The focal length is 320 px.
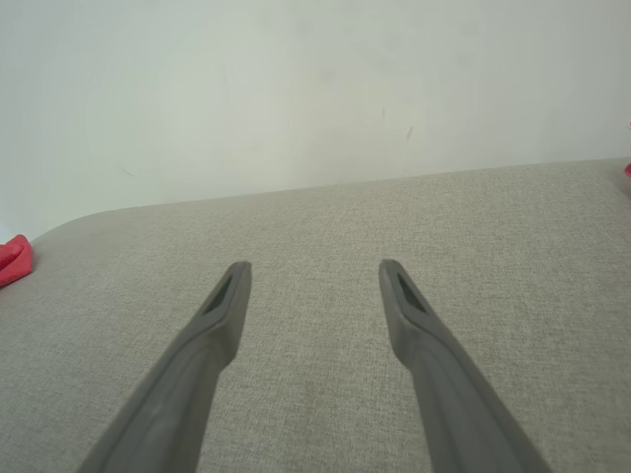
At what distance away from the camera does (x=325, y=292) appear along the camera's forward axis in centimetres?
19.3

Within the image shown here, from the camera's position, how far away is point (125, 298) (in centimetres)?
24.5

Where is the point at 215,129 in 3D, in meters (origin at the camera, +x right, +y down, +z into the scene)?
(-0.160, -0.175, 0.527)

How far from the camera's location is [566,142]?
38.4 centimetres

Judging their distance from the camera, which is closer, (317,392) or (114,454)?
(114,454)

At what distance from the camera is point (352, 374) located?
146 millimetres

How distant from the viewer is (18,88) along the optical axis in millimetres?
609

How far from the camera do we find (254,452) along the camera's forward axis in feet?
0.430

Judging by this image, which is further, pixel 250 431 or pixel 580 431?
pixel 250 431

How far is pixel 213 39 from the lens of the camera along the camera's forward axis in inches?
17.64

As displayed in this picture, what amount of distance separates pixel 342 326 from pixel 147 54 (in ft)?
1.745

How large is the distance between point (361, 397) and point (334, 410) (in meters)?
0.012

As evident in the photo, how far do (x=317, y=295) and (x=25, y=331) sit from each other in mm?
234

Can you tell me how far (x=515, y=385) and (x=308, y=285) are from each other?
11.8 centimetres

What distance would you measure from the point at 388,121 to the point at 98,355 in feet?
1.334

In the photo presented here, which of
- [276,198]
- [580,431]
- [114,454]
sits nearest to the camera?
[114,454]

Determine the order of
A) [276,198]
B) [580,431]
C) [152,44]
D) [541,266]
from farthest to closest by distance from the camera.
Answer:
[152,44]
[276,198]
[541,266]
[580,431]

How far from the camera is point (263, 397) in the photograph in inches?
5.86

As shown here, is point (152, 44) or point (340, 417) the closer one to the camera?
point (340, 417)

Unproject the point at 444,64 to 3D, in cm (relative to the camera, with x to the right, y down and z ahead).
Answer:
(15.7, -20.9, 38.0)

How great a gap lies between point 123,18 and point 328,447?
606mm

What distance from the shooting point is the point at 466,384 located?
67 mm

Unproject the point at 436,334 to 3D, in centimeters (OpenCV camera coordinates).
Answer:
(3.0, 2.4, 7.8)
